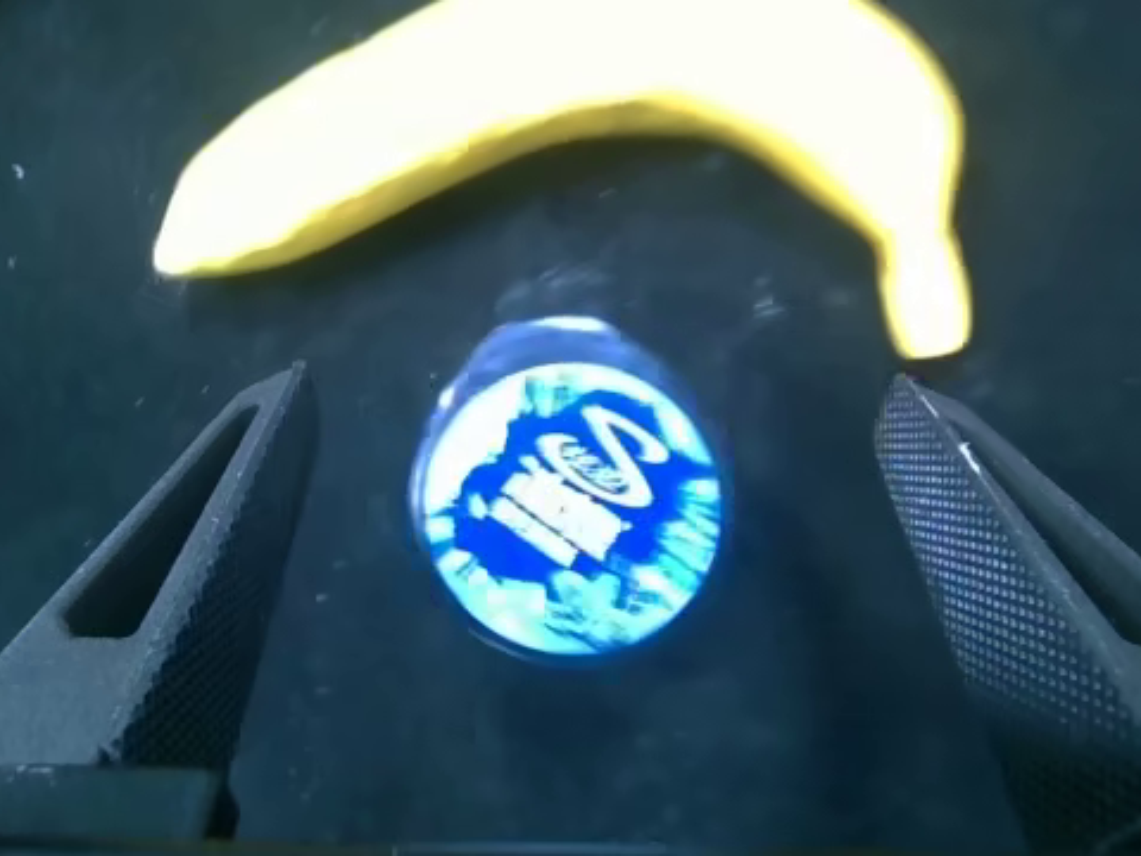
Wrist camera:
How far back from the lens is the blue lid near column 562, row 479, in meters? 0.106 m.
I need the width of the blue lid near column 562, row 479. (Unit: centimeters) Looks like 4.0 cm.
